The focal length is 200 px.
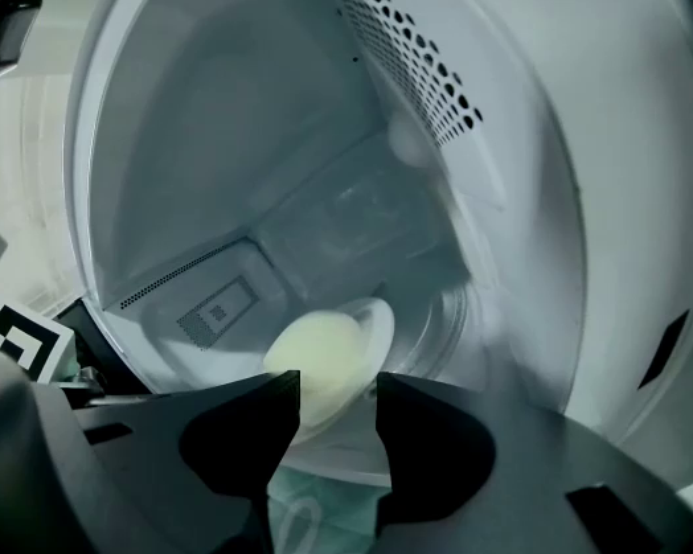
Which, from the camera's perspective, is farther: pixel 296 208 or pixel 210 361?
pixel 296 208

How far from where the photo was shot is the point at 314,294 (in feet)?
1.130

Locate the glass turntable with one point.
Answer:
(456, 317)

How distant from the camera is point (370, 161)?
0.236m

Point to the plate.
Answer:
(384, 320)

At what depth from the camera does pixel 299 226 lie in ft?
1.006

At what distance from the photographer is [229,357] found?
230 millimetres

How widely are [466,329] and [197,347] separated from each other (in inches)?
11.21

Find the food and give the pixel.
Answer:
(318,357)

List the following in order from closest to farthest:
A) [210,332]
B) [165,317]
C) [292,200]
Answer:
[165,317], [210,332], [292,200]

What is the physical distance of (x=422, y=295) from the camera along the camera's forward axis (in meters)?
0.179

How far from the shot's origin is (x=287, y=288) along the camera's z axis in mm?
347

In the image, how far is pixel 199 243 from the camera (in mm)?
221

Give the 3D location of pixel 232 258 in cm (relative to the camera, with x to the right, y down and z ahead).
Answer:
(-18.1, -2.9, 28.8)

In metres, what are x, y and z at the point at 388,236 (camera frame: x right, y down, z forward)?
(0.060, -0.058, 0.277)

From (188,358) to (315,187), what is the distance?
0.919 ft

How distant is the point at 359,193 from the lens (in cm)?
26.2

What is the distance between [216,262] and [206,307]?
0.223 ft

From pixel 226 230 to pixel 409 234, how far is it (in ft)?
0.849

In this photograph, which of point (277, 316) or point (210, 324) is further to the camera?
point (277, 316)
